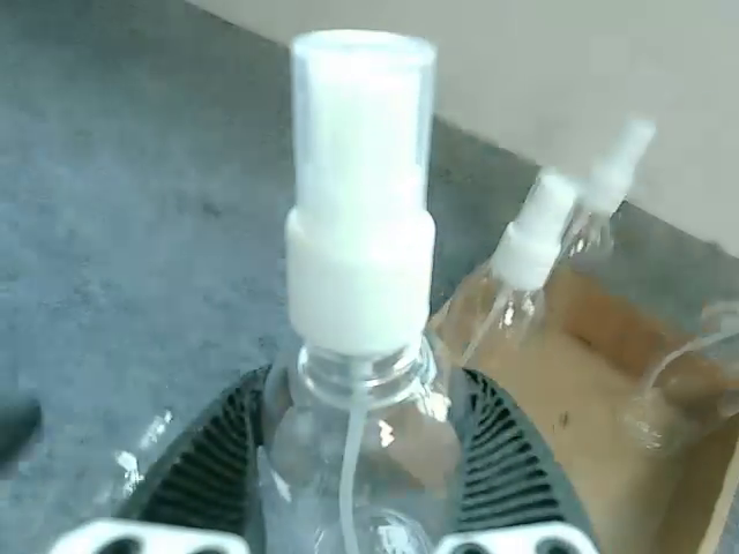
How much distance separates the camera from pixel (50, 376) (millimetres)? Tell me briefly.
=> Along the camera's viewing axis, pixel (50, 376) is 275 mm out.
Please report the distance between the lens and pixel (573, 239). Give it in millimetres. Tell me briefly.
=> Pixel (573, 239) appears at a camera distance of 250 mm.
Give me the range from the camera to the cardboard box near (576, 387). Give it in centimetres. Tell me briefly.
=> Seen from the camera, the cardboard box near (576, 387) lies at a depth of 30.1 cm.
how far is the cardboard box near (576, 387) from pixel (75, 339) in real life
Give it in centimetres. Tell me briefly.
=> The vector from pixel (75, 339) to the cardboard box near (576, 387) has a length of 28.4 cm.
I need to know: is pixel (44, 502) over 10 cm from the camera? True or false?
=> True.
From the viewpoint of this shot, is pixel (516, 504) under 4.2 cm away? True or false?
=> False.
